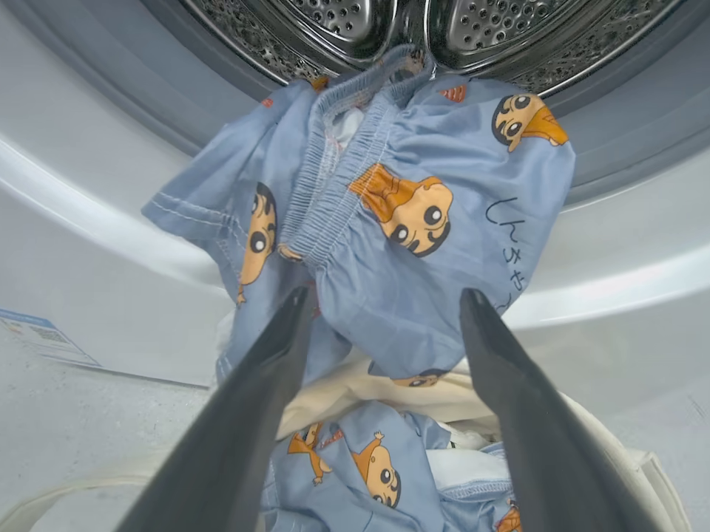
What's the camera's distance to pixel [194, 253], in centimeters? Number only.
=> 23.7
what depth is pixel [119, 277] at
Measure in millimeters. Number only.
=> 245
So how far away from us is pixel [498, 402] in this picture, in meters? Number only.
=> 0.078
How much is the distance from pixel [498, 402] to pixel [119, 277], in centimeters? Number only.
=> 24.6
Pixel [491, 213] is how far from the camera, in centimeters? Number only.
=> 15.5
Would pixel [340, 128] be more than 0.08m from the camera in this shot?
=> Yep
